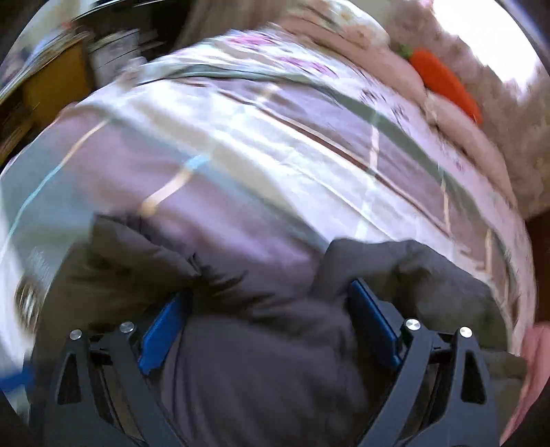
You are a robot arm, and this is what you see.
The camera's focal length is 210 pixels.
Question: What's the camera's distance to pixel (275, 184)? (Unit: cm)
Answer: Maybe 22.5 cm.

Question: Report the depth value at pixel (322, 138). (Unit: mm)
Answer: Pixel (322, 138) sits about 281 mm away.

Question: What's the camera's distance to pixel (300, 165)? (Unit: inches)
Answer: Around 9.7 in.

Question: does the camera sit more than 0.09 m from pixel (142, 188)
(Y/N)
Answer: Y.

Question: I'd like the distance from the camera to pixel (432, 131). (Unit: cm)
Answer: Close to 45.2 cm.

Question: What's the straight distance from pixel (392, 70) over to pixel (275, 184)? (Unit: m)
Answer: Estimated: 0.726 m.

